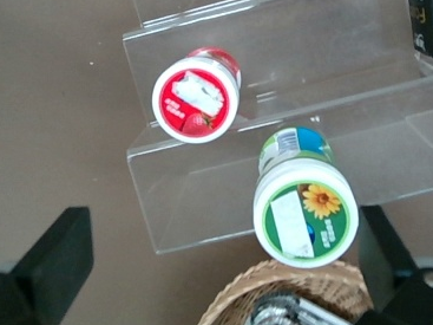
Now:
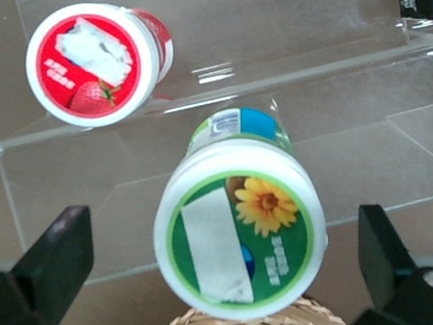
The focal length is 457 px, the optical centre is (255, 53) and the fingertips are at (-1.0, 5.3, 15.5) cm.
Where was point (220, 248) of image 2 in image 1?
[294, 226]
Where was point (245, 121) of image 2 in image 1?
[302, 139]
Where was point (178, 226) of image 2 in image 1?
[269, 212]
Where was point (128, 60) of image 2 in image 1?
[220, 99]
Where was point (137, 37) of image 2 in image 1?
[226, 83]
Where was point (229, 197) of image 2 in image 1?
[299, 196]
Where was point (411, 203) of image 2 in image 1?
[418, 193]
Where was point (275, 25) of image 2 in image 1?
[317, 56]
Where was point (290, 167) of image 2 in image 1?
[335, 176]
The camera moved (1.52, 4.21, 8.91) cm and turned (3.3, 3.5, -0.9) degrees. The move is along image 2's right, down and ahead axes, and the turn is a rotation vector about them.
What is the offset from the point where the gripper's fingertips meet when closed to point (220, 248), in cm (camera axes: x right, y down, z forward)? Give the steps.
In image 1: (294, 226)
Lens distortion: small
With the camera's turn undone = (294, 226) rotated by (-3.3, -3.5, 0.9) degrees = (264, 257)
Shift in x = 264 − 220 = 44 px
Pixels from centre = 264 − 255 = 9 px
Depth = (focal length × move right − pixels from centre × move ahead) / shift = (457 × 1.52 − 9 × 8.91) / 44 = (694.64 − 80.19) / 44 = 614.45 / 44 = 14.0 cm
Right of the camera = (x − centre x) × depth / focal length = (220 − 255) × 14.0 / 457 = -1.1 cm
Down from the camera = (y − centre y) × depth / focal length = (248 − 53) × 14.0 / 457 = 6.0 cm
Offset = (right, down, depth) − fingertips = (-1.1, 6.0, 14.0) − (-1.0, 5.3, 15.5) = (-0.1, 0.7, -1.5) cm
Is that point where the fingertips would close? yes
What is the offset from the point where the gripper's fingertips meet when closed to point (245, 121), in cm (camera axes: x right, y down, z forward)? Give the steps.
In image 1: (302, 139)
Lens distortion: small
With the camera's turn undone = (302, 139) rotated by (-3.3, -3.5, 0.9) degrees = (273, 167)
Shift in y = 167 − 121 = 46 px
Pixels from centre = 167 − 53 = 114 px
Depth = (focal length × move down − pixels from centre × move ahead) / shift = (457 × 4.21 − 114 × 8.91) / 46 = (1923.97 − 1015.74) / 46 = 908.23 / 46 = 19.7 cm
Right of the camera = (x − centre x) × depth / focal length = (245 − 255) × 19.7 / 457 = -0.4 cm
Down from the camera = (y − centre y) × depth / focal length = (121 − 53) × 19.7 / 457 = 2.9 cm
Offset = (right, down, depth) − fingertips = (-0.4, 2.9, 19.7) − (-1.0, 5.3, 15.5) = (0.6, -2.4, 4.2) cm
Is that point where the fingertips would close? no
